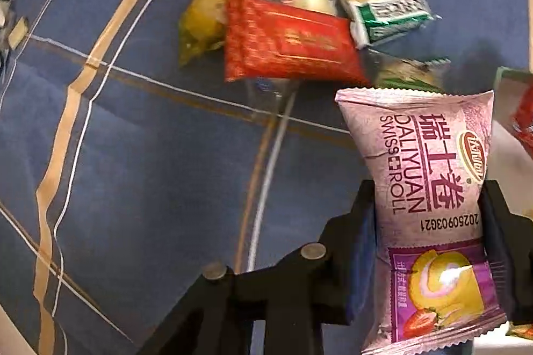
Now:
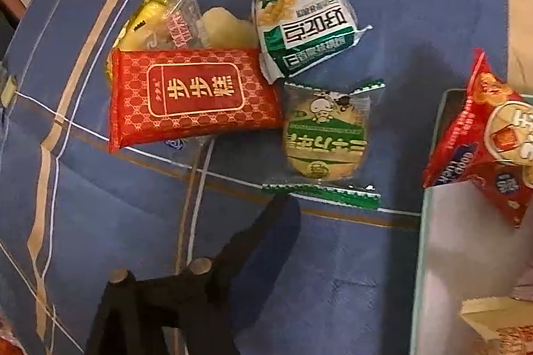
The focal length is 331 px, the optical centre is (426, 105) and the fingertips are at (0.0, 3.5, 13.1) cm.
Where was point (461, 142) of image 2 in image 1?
out of view
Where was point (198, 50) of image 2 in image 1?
[304, 9]
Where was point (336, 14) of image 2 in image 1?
[414, 3]
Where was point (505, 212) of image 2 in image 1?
out of view
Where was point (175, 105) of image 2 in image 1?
[293, 49]
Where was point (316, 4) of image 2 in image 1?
out of view
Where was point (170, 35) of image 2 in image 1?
out of view
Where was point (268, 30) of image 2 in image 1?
[359, 5]
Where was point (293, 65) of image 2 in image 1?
[377, 36]
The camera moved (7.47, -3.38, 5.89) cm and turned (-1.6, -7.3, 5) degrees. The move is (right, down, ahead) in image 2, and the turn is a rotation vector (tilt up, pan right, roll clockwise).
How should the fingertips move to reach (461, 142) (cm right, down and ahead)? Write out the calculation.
Match in image 1: out of view, so can't triangulate
Depth by eye ≈ 15.0 cm
Right of the camera = (x - centre x) · depth / focal length = (461 - 426) · 15.0 / 331 = 1.6 cm
Down from the camera = (y - centre y) · depth / focal length = (142 - 105) · 15.0 / 331 = 1.7 cm
Offset = (right, down, depth) - fingertips = (1.6, 1.7, 15.0) - (0.0, 3.5, 13.1) = (1.6, -1.8, 1.9) cm
Between the fingers? no
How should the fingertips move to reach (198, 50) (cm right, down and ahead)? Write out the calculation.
Match in image 1: (304, 9)
Lens distortion: too large to triangulate
Depth by eye ≈ 16.3 cm
Right of the camera ≈ -13.7 cm
Down from the camera ≈ -3.3 cm
Offset = (right, down, depth) - fingertips = (-13.7, -3.3, 16.3) - (0.0, 3.5, 13.1) = (-13.7, -6.8, 3.2) cm
Between the fingers? no
